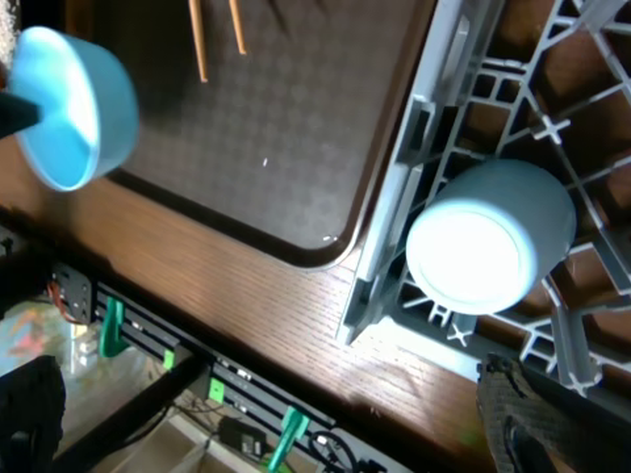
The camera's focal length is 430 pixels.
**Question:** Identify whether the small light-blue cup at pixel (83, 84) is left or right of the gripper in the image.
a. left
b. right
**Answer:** a

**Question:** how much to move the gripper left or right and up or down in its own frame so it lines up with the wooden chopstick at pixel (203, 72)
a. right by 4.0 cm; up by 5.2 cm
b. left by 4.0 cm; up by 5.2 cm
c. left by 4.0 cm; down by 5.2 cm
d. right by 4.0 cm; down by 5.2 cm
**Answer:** b

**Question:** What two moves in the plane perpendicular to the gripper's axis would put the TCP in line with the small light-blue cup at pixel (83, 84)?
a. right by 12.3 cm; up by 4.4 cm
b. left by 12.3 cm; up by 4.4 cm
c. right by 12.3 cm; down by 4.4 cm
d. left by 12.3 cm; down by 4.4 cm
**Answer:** b

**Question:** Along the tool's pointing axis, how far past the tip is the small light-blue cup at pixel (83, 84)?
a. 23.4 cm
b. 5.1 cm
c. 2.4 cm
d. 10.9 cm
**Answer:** a

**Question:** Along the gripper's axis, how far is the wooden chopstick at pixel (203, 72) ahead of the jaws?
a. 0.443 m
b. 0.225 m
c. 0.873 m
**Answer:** b

